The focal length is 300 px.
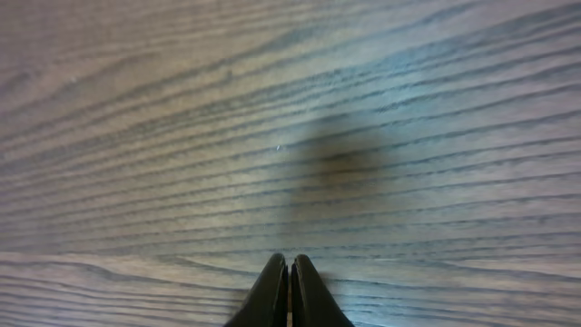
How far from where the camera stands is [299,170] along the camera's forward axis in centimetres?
15.3

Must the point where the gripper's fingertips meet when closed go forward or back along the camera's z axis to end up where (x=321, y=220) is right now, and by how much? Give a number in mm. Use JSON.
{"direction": "forward", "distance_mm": 57}

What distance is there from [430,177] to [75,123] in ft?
0.679

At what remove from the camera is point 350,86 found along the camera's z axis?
14.6 centimetres

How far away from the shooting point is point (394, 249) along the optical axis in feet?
0.474

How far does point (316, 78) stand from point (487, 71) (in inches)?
3.09

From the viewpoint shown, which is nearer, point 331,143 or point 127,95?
point 331,143

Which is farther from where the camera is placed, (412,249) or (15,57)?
(15,57)

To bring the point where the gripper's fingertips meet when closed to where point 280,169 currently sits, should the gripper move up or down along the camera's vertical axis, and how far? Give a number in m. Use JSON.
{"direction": "up", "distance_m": 0.031}

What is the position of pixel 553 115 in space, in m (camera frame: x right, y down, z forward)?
(0.117, -0.020, 0.128)

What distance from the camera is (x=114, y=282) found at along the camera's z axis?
18.0 centimetres

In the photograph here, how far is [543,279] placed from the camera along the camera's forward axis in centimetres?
13.2

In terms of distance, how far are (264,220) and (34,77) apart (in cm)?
17.5

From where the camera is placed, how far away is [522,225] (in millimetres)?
132

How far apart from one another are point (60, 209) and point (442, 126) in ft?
0.751

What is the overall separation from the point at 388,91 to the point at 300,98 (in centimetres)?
4.3

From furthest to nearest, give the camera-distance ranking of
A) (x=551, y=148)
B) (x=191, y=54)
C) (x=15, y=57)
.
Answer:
(x=15, y=57)
(x=191, y=54)
(x=551, y=148)

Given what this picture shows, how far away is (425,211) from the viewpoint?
5.54 inches

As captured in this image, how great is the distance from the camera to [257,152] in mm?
157

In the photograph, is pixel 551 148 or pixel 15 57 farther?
pixel 15 57

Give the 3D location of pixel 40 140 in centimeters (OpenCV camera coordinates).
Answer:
(-16.0, -1.4, 18.8)

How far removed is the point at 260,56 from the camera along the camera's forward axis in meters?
0.155

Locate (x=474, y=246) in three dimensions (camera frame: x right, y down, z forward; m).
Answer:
(0.087, 0.040, 0.137)

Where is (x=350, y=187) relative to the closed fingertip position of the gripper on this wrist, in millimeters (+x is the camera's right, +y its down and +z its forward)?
(32, -22, 53)

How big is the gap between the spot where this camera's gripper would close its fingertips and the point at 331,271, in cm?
6.5

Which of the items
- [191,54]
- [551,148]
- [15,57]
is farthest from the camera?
[15,57]
